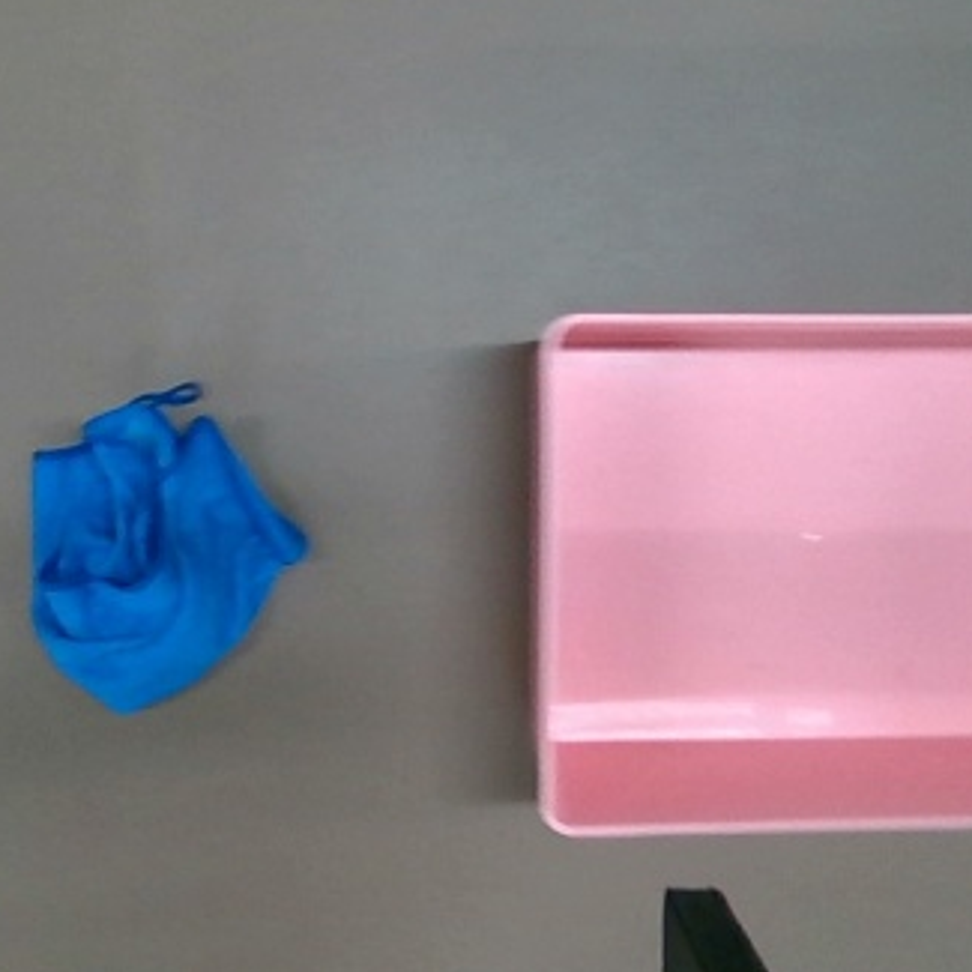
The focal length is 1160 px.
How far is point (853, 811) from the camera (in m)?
0.55
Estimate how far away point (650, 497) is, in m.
0.61
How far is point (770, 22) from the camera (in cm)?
58.2
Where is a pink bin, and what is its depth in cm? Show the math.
Location: (880, 569)
Endpoints: (898, 318), (898, 826)
Size in pixels = 826 - 318 = 508 px
Real size ≈ 24.7 cm
Distance from the camera = focal length * real size / size in pixels = 1160 * 24.7 / 508 = 56.4 cm
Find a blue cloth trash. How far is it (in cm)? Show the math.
Location: (162, 545)
Endpoints: (37, 624), (248, 472)
Size in pixels = sqrt((248 - 37)^2 + (624 - 472)^2) = 260 px
Real size ≈ 13.4 cm
Distance from the camera = focal length * real size / size in pixels = 1160 * 13.4 / 260 = 59.8 cm
